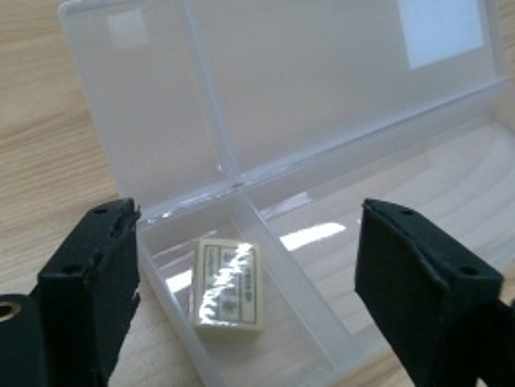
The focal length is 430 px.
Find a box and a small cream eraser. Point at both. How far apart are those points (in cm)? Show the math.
Box: pixel (300, 93), depth ~ 17.1 cm
Small cream eraser: pixel (229, 299), depth ~ 14.4 cm
Difference across the image ~ 8.2 cm
Depth difference = 17.1 - 14.4 = 2.7 cm
Distance = sqrt(difference across the image**2 + depth difference**2) = sqrt(8.2**2 + 2.7**2) = 8.6 cm
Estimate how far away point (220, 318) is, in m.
0.139
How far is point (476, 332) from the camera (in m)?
0.071
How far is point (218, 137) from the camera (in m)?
0.156
